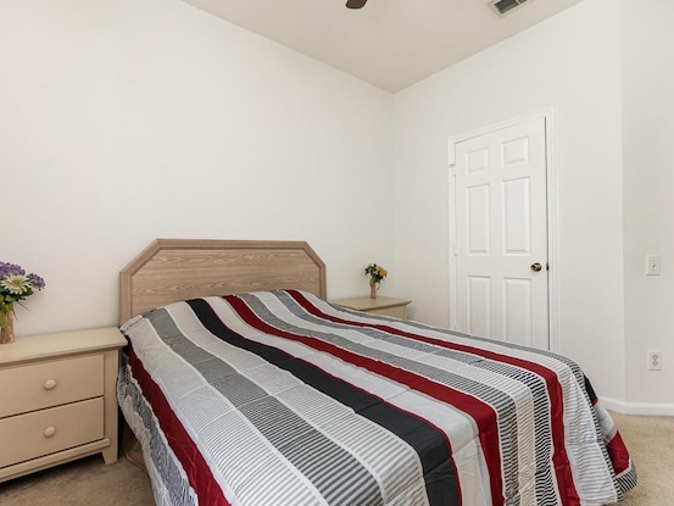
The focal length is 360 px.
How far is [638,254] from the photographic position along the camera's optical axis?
2.26 meters

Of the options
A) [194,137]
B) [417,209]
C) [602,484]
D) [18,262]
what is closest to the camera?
[602,484]

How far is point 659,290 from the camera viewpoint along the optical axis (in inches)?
88.5

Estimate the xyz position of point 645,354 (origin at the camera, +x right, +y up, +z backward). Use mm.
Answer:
(1955, -640, -2262)

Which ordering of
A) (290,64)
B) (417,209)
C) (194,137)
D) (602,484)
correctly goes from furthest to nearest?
(417,209), (290,64), (194,137), (602,484)

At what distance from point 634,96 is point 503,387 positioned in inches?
88.4

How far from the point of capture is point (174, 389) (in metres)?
1.22

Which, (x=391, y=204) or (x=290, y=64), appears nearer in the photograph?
(x=290, y=64)

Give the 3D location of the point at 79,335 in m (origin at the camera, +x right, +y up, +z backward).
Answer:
(-1.35, -0.43, -1.88)

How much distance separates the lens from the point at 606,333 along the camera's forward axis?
91.9 inches

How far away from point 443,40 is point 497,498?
3.00 meters

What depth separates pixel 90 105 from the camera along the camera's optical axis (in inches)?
81.8

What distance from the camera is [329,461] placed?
0.76m

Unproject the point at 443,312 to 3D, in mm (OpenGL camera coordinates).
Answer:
(966, -543, -3257)

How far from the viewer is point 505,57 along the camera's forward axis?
280 cm

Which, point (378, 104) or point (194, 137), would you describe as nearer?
point (194, 137)

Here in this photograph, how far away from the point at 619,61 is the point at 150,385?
318 centimetres

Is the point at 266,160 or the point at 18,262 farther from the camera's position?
the point at 266,160

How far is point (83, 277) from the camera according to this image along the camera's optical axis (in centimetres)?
205

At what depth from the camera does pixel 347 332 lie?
1.85m

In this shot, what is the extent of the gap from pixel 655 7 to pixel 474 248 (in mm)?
1884

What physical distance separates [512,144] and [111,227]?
285cm

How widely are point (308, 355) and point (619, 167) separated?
2.28 m
